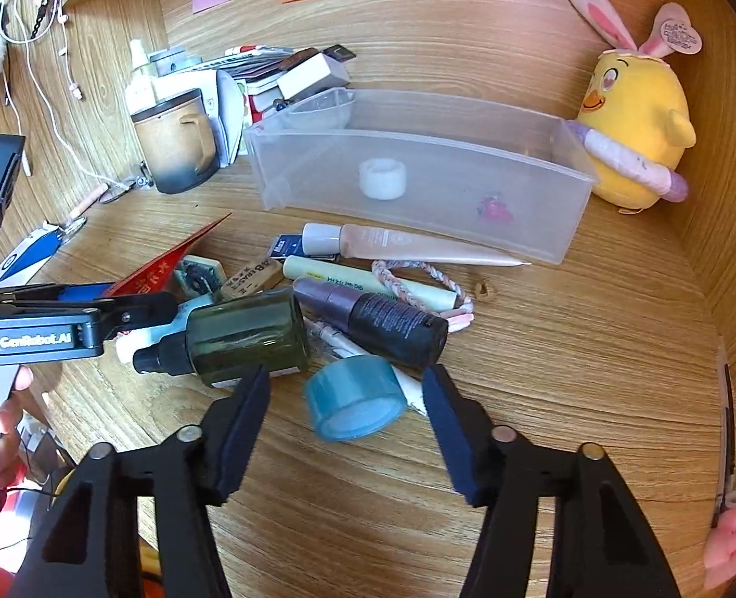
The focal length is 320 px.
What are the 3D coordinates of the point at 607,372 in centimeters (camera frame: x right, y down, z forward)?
(13.8, 4.2, 14.2)

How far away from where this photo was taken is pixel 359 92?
11.93 inches

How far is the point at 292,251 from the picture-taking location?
0.699 ft

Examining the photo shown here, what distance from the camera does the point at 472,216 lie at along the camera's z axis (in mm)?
206

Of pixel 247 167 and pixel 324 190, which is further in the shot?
pixel 247 167

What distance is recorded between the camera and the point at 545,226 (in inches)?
7.31

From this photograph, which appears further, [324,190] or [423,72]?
[423,72]

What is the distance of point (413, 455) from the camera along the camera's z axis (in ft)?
0.414

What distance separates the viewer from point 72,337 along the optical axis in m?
0.088

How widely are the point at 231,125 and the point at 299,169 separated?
204 millimetres

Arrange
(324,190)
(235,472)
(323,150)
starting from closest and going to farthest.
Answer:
(235,472)
(323,150)
(324,190)

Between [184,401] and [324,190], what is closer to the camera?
[184,401]

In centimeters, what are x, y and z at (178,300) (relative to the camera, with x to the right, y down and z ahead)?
(-13.1, 0.1, 19.6)

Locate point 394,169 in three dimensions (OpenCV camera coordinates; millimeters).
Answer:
(19, -85, 201)

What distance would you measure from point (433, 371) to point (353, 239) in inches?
4.57

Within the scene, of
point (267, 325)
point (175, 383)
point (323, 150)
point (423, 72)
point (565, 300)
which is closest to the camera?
point (267, 325)

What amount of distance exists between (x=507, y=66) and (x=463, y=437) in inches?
16.50

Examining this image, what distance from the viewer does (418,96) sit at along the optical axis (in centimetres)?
28.5

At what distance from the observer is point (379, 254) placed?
0.634 ft

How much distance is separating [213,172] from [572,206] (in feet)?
1.238

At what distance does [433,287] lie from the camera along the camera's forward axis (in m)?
0.173

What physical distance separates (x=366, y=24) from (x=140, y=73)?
1.001 ft

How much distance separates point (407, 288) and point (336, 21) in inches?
15.74
